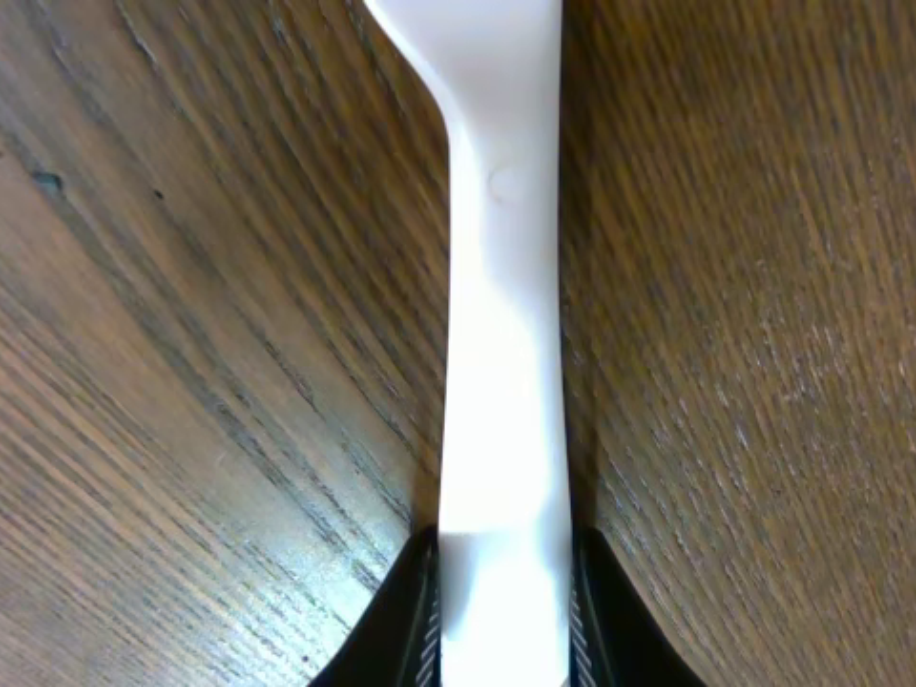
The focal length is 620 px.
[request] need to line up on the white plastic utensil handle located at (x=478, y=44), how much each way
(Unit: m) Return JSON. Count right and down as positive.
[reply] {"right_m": -0.003, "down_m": -0.072}
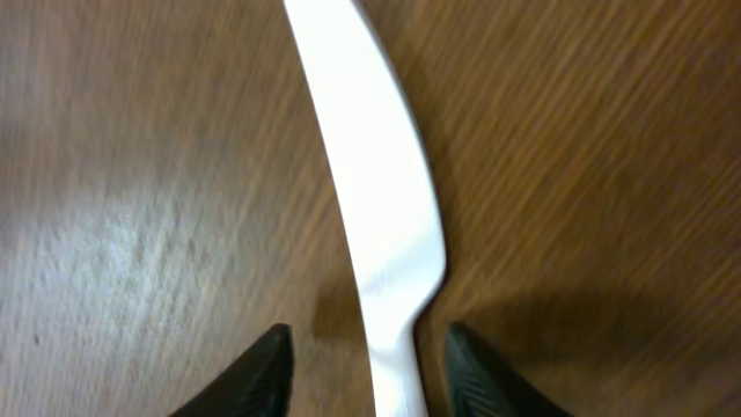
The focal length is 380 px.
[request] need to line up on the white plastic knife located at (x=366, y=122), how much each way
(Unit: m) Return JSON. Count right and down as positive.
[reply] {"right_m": 0.000, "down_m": -0.053}
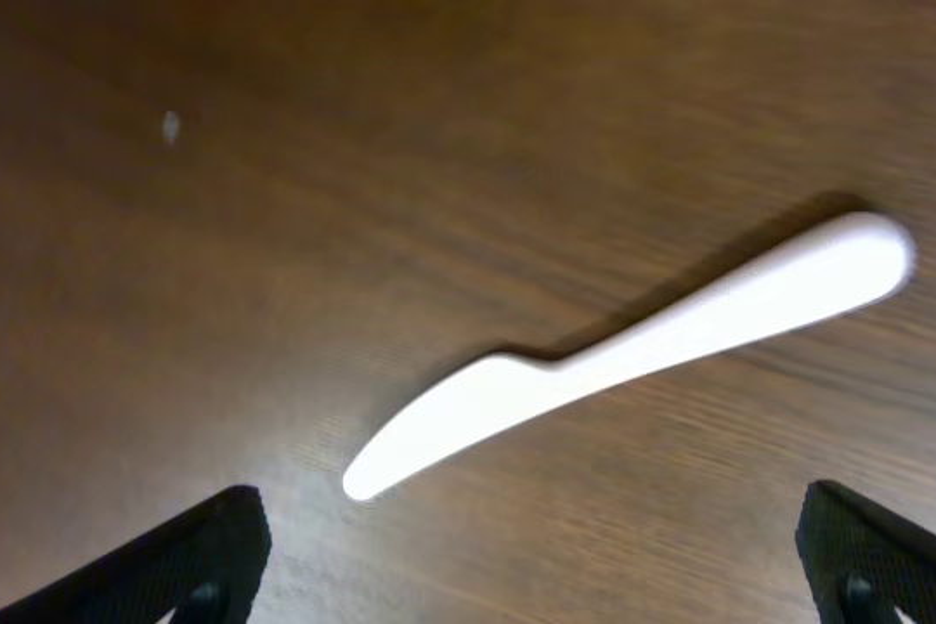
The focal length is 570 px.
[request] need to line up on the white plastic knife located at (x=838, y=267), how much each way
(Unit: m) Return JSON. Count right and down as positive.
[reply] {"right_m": 0.076, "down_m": -0.021}
